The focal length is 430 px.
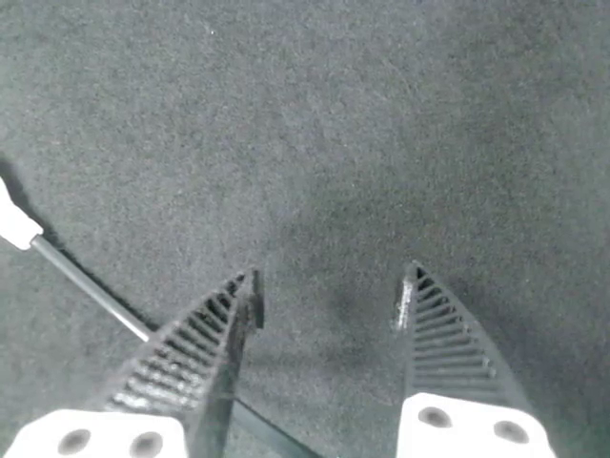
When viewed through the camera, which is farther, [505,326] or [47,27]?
[47,27]

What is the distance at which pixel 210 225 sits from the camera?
0.16 meters

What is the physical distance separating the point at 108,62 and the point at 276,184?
0.264 ft

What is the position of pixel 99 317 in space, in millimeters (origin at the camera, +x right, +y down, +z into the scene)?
(-71, 34, 155)

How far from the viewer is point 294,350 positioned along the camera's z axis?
15.0 centimetres

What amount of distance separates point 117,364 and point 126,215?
5.3cm

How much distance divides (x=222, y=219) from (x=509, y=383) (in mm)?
106

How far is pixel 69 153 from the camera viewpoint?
163 millimetres

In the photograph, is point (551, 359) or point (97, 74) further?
point (97, 74)

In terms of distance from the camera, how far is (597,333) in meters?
0.14

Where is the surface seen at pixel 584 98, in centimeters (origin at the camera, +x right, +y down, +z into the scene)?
(10.1, -4.4, 15.3)

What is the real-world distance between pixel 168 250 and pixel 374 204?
0.249 ft

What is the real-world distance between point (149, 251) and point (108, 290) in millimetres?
20

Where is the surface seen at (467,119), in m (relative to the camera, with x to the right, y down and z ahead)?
(0.060, -0.037, 0.155)

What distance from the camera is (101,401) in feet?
0.26

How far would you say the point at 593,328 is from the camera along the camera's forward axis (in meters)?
0.14

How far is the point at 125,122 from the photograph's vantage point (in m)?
0.16

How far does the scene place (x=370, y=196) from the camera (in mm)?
154

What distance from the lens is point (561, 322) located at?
146 millimetres

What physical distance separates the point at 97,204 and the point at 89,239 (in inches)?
0.52
